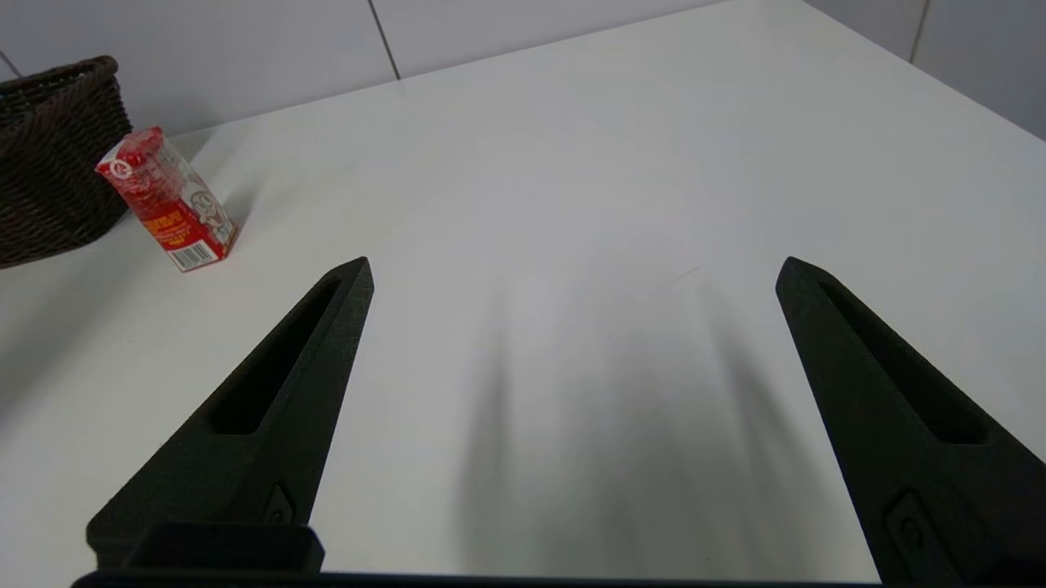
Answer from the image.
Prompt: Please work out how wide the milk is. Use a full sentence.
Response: The real-world width of the milk is close to 4.8 centimeters.

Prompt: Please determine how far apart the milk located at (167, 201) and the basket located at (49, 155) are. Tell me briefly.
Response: The milk and the basket are 12.9 centimeters apart.

